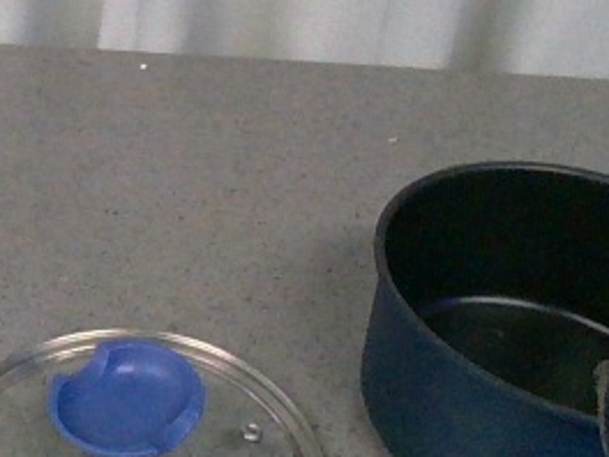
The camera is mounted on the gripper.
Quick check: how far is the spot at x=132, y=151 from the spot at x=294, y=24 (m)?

0.200 metres

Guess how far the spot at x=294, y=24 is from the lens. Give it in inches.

28.8 inches

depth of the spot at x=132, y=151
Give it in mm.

602 millimetres

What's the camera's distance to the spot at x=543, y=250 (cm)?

48.8 centimetres

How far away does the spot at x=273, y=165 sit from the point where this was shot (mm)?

607 millimetres

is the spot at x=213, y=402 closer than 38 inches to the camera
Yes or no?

Yes

